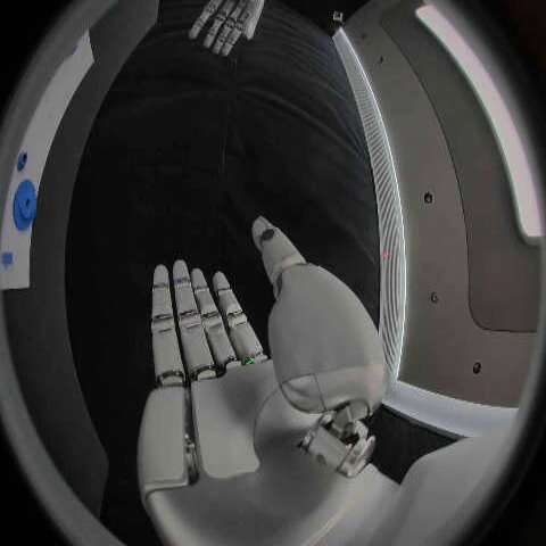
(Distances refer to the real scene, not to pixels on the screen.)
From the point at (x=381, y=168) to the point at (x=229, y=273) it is 134 cm.
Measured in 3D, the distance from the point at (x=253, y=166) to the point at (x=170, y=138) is 39 cm.
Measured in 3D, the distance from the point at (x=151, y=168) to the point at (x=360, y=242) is 113 cm.
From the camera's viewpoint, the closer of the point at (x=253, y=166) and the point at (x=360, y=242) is the point at (x=253, y=166).
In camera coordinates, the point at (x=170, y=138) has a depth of 48 cm.
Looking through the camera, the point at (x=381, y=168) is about 95 cm away.
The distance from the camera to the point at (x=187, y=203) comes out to 52 cm.
